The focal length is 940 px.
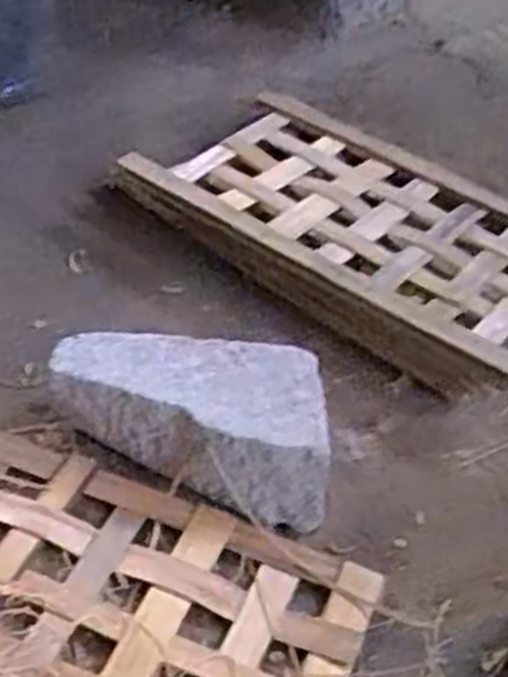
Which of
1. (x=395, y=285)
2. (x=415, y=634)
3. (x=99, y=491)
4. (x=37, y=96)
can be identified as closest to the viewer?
(x=415, y=634)

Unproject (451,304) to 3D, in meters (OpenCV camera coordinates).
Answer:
(0.163, -0.027, 0.789)

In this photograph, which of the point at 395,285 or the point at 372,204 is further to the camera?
the point at 372,204

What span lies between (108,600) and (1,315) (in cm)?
30.4

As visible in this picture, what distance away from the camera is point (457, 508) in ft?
2.278

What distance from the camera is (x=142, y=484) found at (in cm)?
67.4

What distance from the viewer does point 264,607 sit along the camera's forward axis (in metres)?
0.606

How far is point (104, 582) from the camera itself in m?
0.608

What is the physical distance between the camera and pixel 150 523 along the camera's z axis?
2.128 ft

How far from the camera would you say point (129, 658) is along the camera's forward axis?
563 mm

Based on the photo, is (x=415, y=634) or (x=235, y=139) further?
(x=235, y=139)

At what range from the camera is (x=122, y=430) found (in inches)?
26.72

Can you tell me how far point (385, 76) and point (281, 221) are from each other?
0.402 meters

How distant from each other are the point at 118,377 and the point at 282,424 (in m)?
0.122

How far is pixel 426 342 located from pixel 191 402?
0.713 ft

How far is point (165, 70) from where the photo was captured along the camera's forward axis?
1097 millimetres

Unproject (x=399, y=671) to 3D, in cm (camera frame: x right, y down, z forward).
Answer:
(9.3, 21.2, 58.5)

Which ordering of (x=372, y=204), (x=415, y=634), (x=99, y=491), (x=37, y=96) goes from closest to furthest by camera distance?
(x=415, y=634), (x=99, y=491), (x=372, y=204), (x=37, y=96)

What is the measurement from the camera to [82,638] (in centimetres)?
57.2

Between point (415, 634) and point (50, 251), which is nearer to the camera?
point (415, 634)

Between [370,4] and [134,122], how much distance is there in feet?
1.216

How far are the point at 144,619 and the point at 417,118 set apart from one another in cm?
75.5

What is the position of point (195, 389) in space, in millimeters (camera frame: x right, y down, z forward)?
(-42, 36, 671)
